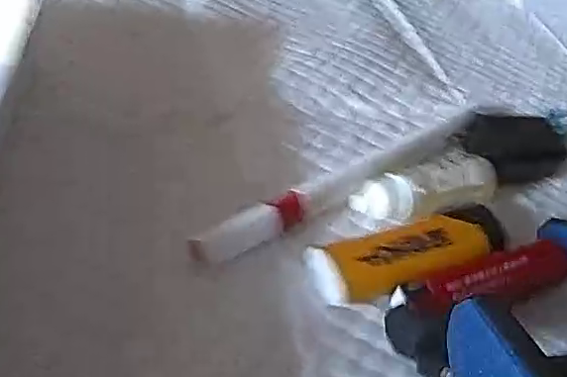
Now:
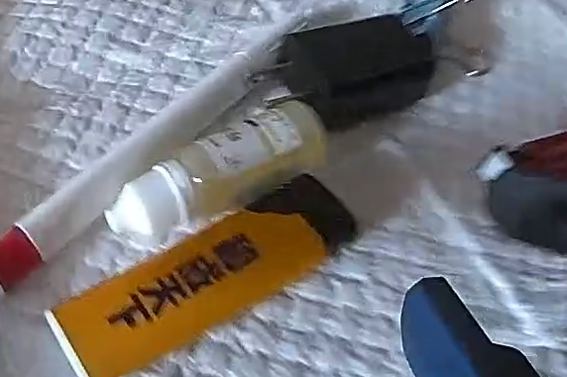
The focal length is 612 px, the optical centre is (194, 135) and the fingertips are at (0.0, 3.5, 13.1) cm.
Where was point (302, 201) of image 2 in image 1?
[479, 219]
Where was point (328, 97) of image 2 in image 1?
[499, 159]
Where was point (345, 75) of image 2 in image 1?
[510, 149]
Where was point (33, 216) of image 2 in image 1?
[303, 188]
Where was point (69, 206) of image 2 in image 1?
[329, 187]
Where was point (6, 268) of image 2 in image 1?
[287, 216]
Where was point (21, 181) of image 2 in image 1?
[287, 167]
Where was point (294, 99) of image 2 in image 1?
[479, 155]
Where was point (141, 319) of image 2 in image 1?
[380, 263]
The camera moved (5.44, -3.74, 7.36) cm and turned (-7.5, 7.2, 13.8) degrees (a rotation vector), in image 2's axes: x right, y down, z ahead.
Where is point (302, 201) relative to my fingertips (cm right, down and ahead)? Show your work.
In image 1: (479, 219)
Lens distortion: large, but it has little effect on this depth
With the camera's turn undone = (479, 219) rotated by (7.5, -7.2, -13.8) degrees = (392, 79)
Shift in y = 79 - 201 = -122 px
Pixels from centre = 79 - 135 = -56 px
Depth = (focal length * move down - pixels from centre * move ahead) / shift = (612 * (-3.74) - (-56) * 7.36) / (-122) = (-2288.88 - (-412.16)) / (-122) = -1876.72 / (-122) = 15.4 cm
Right of the camera = (x - centre x) * depth / focal length = (302 - 194) * 15.4 / 612 = 2.7 cm
Down from the camera = (y - centre y) * depth / focal length = (201 - 135) * 15.4 / 612 = 1.7 cm
From the fingertips = (right, down, depth) - fingertips = (2.7, 1.7, 15.4) - (0.0, 3.5, 13.1) = (2.7, -1.8, 2.3) cm
If I closed now, would that point be between the fingertips? no
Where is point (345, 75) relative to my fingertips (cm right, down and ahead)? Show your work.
In image 1: (510, 149)
Lens distortion: too large to triangulate
Estimated depth ≈ 17.4 cm
Right of the camera = (x - centre x) * depth / focal length = (345 - 194) * 17.4 / 612 = 4.3 cm
Down from the camera = (y - centre y) * depth / focal length = (75 - 135) * 17.4 / 612 = -1.7 cm
From the fingertips = (right, down, depth) - fingertips = (4.3, -1.7, 17.4) - (0.0, 3.5, 13.1) = (4.3, -5.2, 4.3) cm
If I closed now, would that point be between the fingertips? no
